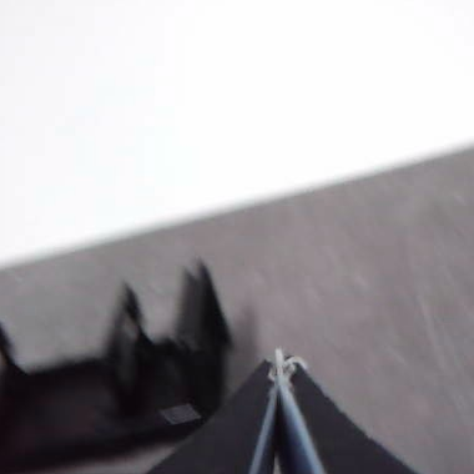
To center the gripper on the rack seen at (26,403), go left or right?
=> Left.
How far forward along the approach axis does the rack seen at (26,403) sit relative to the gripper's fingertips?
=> Roughly 276 millimeters.
